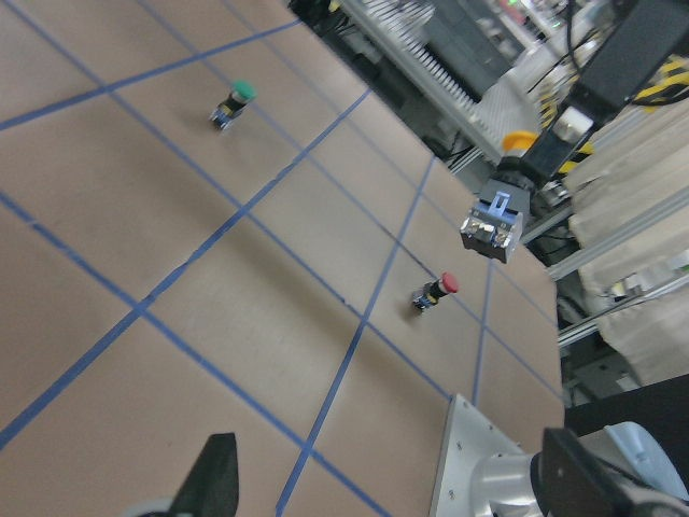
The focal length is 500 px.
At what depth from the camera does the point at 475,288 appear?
3.473 ft

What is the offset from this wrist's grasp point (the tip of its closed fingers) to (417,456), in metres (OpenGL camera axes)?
(0.081, -0.213, -0.520)

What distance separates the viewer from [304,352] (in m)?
0.64

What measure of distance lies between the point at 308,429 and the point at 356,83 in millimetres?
905

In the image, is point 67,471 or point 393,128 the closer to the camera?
point 67,471

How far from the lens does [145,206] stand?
0.60 metres

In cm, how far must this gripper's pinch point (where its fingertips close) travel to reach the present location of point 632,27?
35.6

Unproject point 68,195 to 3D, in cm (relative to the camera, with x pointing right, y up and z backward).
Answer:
(-30.5, 6.7, -54.0)

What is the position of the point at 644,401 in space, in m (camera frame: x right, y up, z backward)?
(0.604, -0.294, -1.016)

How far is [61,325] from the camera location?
0.46 meters

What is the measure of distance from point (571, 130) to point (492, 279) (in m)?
0.68

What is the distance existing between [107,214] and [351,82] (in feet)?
2.63

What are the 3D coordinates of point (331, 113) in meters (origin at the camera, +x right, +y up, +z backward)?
(-0.038, 0.304, -1.052)

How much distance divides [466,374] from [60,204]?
66.3cm

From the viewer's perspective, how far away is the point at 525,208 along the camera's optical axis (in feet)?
1.88

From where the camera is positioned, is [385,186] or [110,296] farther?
[385,186]

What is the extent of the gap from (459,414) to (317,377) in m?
0.27

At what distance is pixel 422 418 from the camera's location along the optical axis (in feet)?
2.39

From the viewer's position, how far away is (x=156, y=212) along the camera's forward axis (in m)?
0.61

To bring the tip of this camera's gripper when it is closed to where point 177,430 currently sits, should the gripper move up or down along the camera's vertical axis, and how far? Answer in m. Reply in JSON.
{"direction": "down", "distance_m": 0.109}

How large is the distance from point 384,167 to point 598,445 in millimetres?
682

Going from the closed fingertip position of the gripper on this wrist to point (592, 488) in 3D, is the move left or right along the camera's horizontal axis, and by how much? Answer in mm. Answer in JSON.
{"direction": "right", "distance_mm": 44}

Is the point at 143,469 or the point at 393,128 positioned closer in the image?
the point at 143,469

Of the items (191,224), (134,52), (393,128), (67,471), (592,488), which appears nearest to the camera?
(592,488)

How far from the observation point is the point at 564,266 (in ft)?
4.51

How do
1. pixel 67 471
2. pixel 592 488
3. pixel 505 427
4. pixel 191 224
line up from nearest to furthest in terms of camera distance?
pixel 592 488 → pixel 67 471 → pixel 191 224 → pixel 505 427

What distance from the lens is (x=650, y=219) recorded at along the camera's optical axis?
120.9cm
